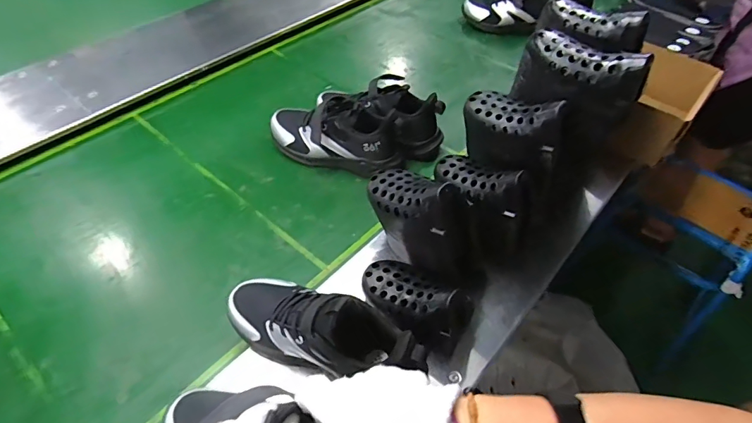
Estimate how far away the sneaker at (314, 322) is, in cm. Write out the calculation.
Opposite edges: (227, 313), (425, 356)
Physical span across the view ≈ 22.1 cm
Apparent span = sqrt((425 - 227)^2 + (356 - 313)^2) = 203 px
Focal length ≈ 430 px
Depth = focal length * physical span / apparent span = 430 * 22.1 / 203 = 46.8 cm
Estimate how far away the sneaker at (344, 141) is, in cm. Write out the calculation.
Opposite edges: (269, 127), (401, 153)
Physical span across the view ≈ 23.0 cm
Apparent span = sqrt((401 - 269)^2 + (153 - 127)^2) = 135 px
Depth = focal length * physical span / apparent span = 430 * 23.0 / 135 = 73.3 cm
